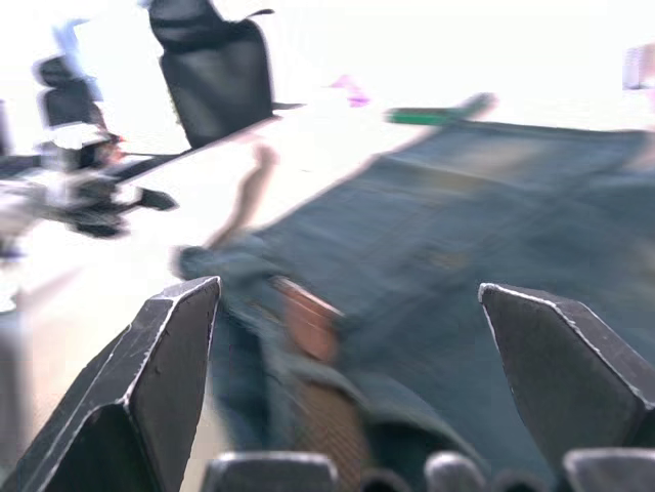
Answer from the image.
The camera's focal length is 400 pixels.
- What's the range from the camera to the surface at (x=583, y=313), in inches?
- I'd estimate 3.0in.
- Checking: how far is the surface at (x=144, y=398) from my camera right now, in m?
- Roughly 0.061m from the viewpoint.
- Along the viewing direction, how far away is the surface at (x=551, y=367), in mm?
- Close to 77mm.
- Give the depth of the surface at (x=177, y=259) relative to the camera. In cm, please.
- Close to 44.7cm.
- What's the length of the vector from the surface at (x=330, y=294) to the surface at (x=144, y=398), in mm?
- Straight line: 252mm.
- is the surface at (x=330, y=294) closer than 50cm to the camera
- yes
